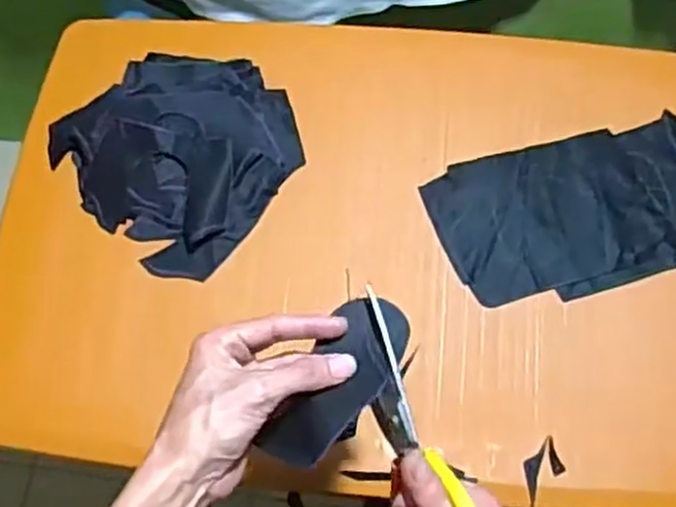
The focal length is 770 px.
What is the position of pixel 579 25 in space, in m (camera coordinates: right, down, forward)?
(0.326, -0.308, 1.034)

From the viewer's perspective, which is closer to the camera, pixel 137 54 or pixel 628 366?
pixel 628 366

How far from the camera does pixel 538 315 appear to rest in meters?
0.74

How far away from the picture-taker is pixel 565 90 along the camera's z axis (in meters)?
0.79

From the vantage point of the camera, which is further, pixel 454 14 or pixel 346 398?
pixel 454 14

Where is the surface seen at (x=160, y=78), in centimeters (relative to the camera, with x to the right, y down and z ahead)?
(-18.9, -18.6, 81.8)

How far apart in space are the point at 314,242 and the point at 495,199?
0.19 meters

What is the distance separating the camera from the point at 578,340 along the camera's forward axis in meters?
0.73

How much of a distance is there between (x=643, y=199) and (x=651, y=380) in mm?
180

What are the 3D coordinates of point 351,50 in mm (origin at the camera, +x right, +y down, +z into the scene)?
(15, -225, 847)

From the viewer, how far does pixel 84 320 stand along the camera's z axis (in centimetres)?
76.7

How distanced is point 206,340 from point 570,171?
45.1 centimetres

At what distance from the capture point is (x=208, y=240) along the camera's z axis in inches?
30.24

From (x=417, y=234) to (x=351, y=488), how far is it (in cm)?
25.1

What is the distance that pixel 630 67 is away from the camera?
2.605 feet

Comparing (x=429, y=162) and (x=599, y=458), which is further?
(x=429, y=162)

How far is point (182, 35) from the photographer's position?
2.876 ft

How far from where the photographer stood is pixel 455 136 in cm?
79.9

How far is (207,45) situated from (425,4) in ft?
0.97

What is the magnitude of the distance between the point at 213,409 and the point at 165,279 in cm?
34.2

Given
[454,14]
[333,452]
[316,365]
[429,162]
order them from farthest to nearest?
[454,14] → [429,162] → [333,452] → [316,365]

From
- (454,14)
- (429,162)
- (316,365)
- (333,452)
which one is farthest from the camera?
(454,14)

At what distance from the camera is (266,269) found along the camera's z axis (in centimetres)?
76.6
